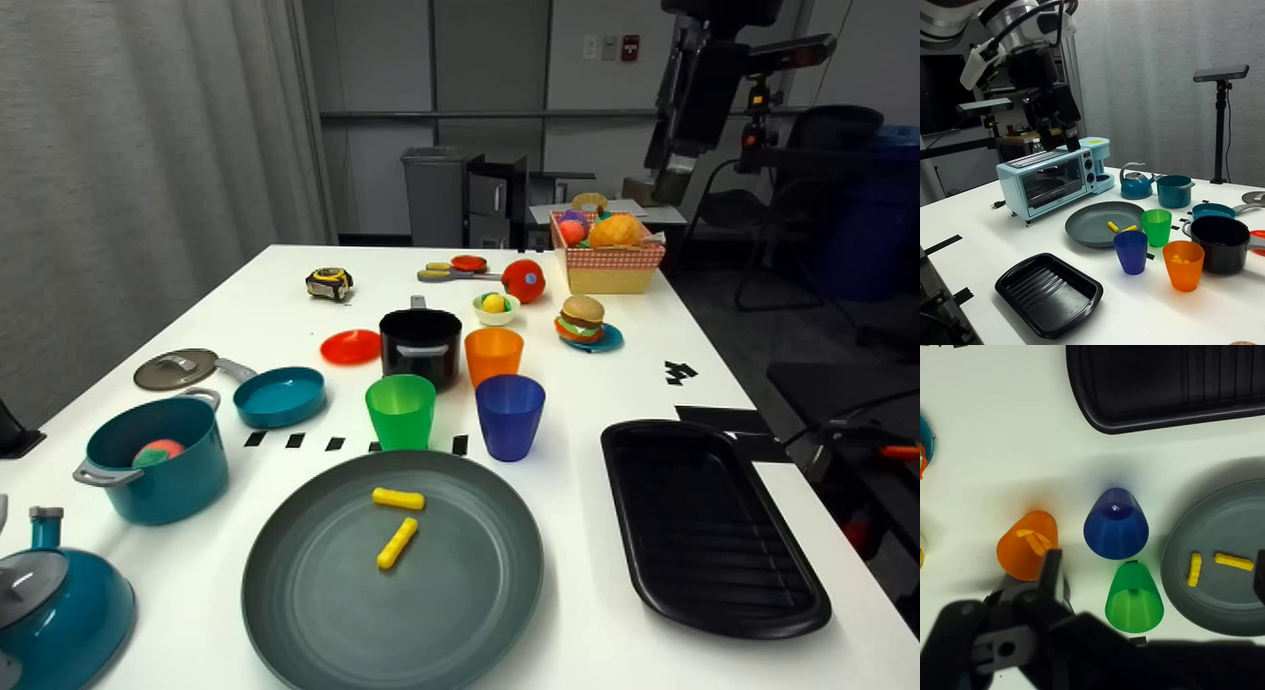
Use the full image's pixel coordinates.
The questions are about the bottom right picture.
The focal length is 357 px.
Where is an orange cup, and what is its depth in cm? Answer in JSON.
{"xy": [1019, 554], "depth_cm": 48.9}
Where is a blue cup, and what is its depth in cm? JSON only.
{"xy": [1115, 526], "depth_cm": 49.1}
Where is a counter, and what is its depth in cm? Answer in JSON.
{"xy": [994, 412], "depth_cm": 45.4}
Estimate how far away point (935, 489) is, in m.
0.51
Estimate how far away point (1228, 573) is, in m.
0.53
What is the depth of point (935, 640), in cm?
9.4
